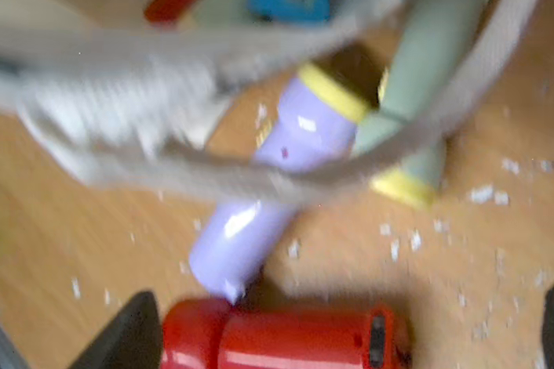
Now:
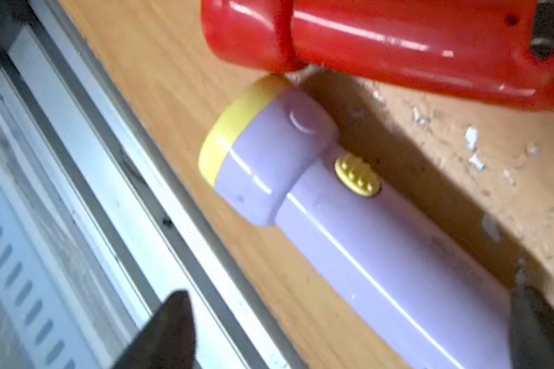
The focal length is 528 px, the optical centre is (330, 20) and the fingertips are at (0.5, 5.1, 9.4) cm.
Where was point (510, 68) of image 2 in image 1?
out of view
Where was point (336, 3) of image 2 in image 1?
[248, 342]
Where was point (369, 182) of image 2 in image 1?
out of view
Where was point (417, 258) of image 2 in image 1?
out of view
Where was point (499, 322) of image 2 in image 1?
out of view
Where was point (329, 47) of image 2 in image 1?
out of view
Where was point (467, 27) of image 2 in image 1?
[332, 350]
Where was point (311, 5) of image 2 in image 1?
[232, 346]
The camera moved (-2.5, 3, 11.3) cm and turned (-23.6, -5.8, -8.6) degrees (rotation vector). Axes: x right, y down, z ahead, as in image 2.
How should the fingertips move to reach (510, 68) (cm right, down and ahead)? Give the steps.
Same point in image 1: out of view, so can't triangulate
Depth ≈ 14.5 cm
Right of the camera = (x − centre x) × depth / focal length = (510 − 330) × 14.5 / 528 = 4.9 cm
Down from the camera = (y − centre y) × depth / focal length = (68 − 20) × 14.5 / 528 = 1.3 cm
Offset = (right, down, depth) − fingertips = (4.9, 1.3, 14.5) − (0.5, 5.1, 9.4) = (4.4, -3.8, 5.1) cm
Would closing now pinch that exact spot? no
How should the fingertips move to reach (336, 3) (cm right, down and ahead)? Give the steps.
Same point in image 1: (248, 342)
Lens distortion: small, but non-square pixels can throw off triangulation
Depth ≈ 17.0 cm
Right of the camera = (x − centre x) × depth / focal length = (336 − 330) × 17.0 / 528 = 0.2 cm
Down from the camera = (y − centre y) × depth / focal length = (3 − 20) × 17.0 / 528 = -0.5 cm
Offset = (right, down, depth) − fingertips = (0.2, -0.5, 17.0) − (0.5, 5.1, 9.4) = (-0.3, -5.6, 7.6) cm
Would closing now pinch that exact spot? no
